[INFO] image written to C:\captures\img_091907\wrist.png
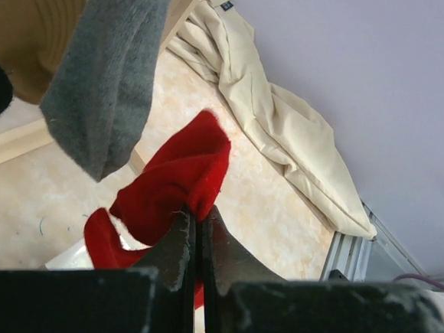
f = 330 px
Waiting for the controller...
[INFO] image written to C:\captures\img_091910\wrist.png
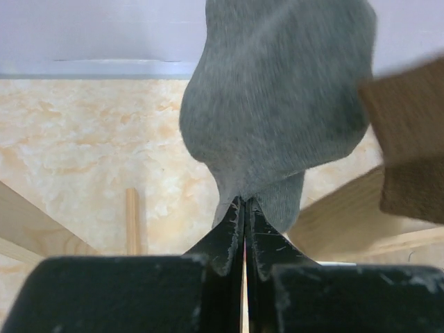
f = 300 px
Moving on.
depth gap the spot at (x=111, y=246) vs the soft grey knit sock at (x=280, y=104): 28.4 cm
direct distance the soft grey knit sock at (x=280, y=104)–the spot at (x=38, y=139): 48.0 cm
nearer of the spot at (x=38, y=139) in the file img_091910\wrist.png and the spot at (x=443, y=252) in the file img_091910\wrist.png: the spot at (x=443, y=252) in the file img_091910\wrist.png
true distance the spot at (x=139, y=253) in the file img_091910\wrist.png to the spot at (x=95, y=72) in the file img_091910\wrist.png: 35.1 cm
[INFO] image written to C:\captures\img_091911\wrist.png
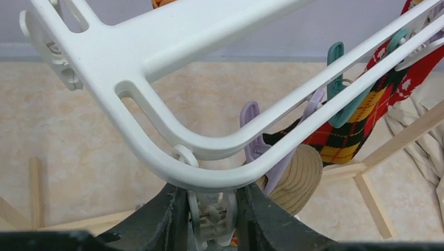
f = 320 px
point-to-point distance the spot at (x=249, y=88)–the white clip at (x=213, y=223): 60.5 cm
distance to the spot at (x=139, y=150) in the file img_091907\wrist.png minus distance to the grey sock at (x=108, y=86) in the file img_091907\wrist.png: 30.7 cm
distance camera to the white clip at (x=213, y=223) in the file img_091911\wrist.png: 13.1 cm
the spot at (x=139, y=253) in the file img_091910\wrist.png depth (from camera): 40.6 cm
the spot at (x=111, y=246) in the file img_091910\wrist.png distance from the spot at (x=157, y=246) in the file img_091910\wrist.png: 6.1 cm
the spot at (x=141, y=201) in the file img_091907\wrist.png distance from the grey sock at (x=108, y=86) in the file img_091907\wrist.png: 5.3 cm
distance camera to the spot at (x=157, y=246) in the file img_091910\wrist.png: 41.2 cm
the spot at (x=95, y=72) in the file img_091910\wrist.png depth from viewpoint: 56.6 cm
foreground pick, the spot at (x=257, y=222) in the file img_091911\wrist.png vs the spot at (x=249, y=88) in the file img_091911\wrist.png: the spot at (x=257, y=222) in the file img_091911\wrist.png
